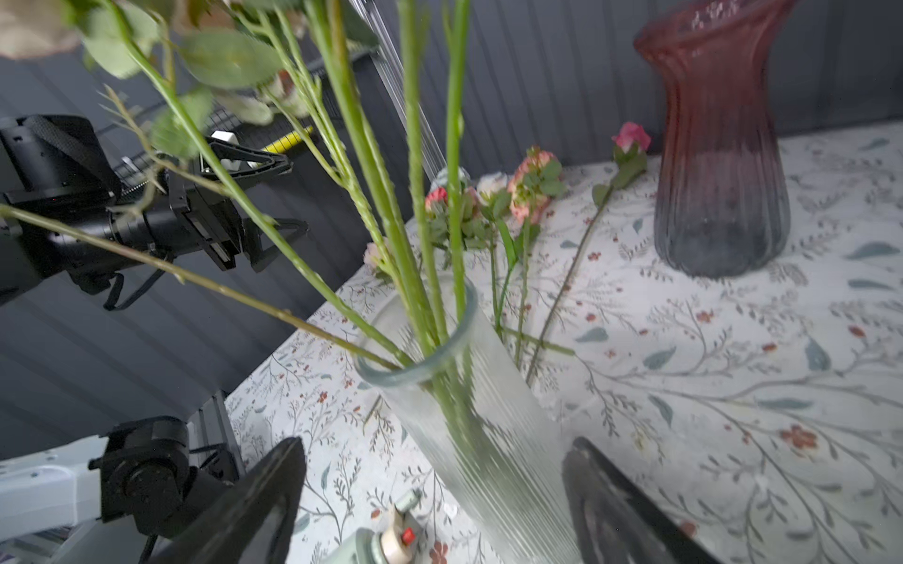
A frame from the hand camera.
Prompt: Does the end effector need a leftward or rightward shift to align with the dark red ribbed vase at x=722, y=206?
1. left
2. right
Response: 2

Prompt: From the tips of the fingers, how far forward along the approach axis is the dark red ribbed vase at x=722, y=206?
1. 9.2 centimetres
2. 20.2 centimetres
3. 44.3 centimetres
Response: 2

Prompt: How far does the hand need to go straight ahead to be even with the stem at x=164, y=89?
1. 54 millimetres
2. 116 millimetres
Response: 2

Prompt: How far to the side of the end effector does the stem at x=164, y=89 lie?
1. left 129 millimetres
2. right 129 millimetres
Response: 1

